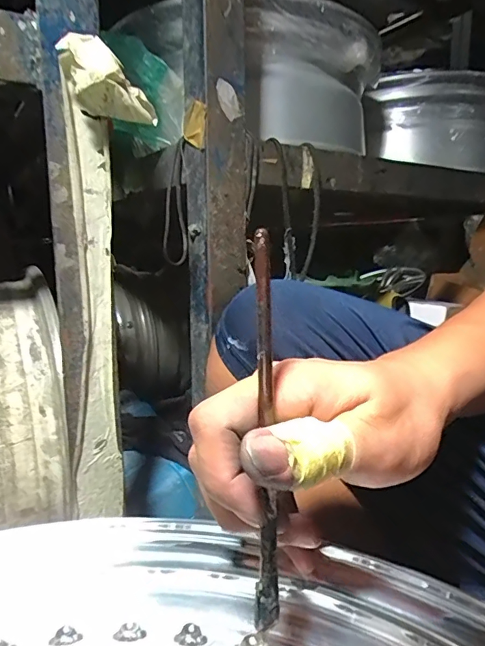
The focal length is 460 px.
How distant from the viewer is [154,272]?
54.08 inches

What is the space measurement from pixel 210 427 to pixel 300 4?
64.1 cm

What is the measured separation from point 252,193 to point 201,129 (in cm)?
8.3

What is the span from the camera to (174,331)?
3.825 feet

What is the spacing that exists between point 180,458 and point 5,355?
0.244 metres

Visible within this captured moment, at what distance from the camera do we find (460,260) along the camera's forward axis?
2.580 meters

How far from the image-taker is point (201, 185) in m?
0.472

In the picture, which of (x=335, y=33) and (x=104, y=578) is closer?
(x=104, y=578)

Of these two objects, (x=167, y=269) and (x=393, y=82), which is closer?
(x=393, y=82)

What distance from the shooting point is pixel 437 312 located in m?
0.824

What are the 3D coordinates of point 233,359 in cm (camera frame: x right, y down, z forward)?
(-0.7, 2.7, 33.6)

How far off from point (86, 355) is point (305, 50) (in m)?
0.528

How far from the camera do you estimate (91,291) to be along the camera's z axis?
38.3 cm

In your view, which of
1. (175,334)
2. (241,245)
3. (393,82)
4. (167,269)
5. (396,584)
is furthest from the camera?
(167,269)

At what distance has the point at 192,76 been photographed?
0.464 meters

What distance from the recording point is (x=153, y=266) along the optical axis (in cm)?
135.5

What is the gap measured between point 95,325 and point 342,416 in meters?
0.263

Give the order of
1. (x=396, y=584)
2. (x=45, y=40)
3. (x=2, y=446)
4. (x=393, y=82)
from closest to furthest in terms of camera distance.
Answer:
(x=396, y=584) < (x=45, y=40) < (x=2, y=446) < (x=393, y=82)

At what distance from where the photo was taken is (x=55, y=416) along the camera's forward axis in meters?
0.451

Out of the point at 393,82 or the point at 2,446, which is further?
the point at 393,82

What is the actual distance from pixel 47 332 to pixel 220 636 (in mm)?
353

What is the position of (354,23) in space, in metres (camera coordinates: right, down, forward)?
(0.158, -0.422, 0.644)

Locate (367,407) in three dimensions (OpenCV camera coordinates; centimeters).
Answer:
(5.1, 3.5, 18.6)
